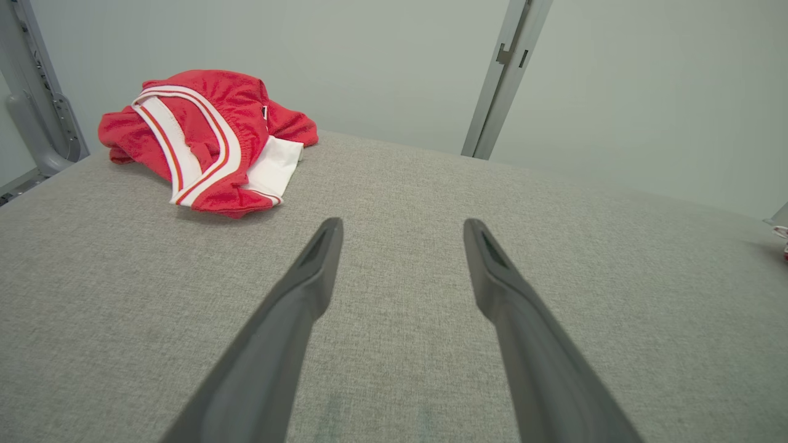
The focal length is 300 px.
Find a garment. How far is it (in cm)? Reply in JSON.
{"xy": [204, 128], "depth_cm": 28.9}
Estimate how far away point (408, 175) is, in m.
0.349
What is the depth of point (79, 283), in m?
0.180
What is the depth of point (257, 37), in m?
0.608
